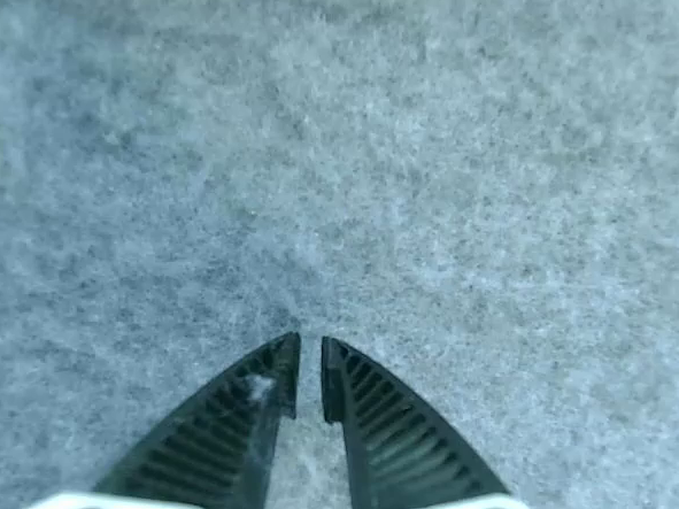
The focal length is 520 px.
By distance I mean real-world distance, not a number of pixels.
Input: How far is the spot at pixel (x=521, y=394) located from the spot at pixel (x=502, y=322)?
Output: From the spot at pixel (x=521, y=394) to the spot at pixel (x=502, y=322) it is 2.0 centimetres.
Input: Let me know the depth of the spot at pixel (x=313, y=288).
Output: Measured from the camera, the spot at pixel (x=313, y=288) is 13.5 centimetres away.
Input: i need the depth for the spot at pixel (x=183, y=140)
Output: The spot at pixel (x=183, y=140) sits 13.7 centimetres from the camera.
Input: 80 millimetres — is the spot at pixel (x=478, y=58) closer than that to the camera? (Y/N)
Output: N.
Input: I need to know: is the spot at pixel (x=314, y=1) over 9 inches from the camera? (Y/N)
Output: N.
